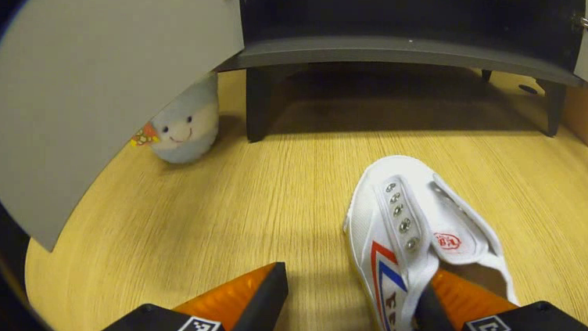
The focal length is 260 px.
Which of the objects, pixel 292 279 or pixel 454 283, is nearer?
pixel 454 283

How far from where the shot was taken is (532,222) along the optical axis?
0.528 feet

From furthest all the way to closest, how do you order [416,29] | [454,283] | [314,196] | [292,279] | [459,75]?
[459,75], [416,29], [314,196], [292,279], [454,283]

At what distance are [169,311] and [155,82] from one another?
0.132 metres

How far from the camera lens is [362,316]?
14.4 centimetres

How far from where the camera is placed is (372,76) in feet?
1.444

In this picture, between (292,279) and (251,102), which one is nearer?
(292,279)

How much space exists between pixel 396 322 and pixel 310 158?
0.692 ft

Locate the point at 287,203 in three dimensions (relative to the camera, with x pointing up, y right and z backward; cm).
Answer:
(-4.0, -0.7, -23.5)

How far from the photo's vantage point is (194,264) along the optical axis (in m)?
0.192

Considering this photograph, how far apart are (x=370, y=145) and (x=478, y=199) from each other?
14.3cm

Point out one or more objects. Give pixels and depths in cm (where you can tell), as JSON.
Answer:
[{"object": "wooden floor", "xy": [220, 215], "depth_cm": 23.2}, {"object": "shoe cabinet", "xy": [408, 49], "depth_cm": 20.9}, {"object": "white shoe", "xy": [404, 227]}, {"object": "small round plush toy", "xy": [185, 122], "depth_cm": 25.3}]

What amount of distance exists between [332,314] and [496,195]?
212 millimetres

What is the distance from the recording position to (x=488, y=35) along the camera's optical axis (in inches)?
12.33

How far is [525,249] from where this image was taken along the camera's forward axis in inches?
5.68

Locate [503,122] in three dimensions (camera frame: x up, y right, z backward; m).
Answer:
(0.078, 0.331, -0.292)

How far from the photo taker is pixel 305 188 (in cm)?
24.6

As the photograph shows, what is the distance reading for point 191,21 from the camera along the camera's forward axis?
13.6 cm
